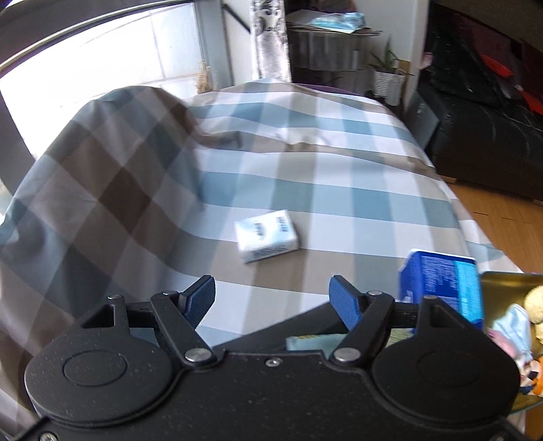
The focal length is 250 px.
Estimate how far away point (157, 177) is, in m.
0.323
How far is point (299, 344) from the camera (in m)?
0.190
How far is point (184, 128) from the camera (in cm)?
42.4
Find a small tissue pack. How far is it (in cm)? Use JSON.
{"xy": [267, 235], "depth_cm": 31.0}
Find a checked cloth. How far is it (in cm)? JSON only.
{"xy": [305, 176], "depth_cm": 40.4}
